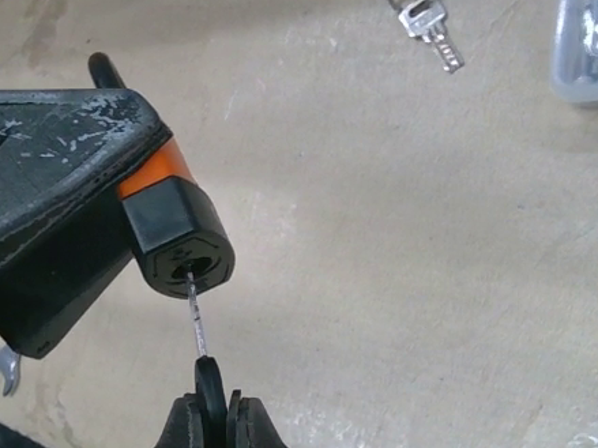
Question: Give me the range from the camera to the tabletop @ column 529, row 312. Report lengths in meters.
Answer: Approximately 0.267 m.

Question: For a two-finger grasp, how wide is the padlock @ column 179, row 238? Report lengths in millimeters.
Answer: I'd estimate 22 mm.

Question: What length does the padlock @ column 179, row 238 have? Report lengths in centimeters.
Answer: About 3.8 cm, I think.

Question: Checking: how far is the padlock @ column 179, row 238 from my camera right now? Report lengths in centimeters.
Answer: 14.0 cm.

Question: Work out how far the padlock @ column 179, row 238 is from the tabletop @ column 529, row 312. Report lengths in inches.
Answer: The distance is about 7.7 in.

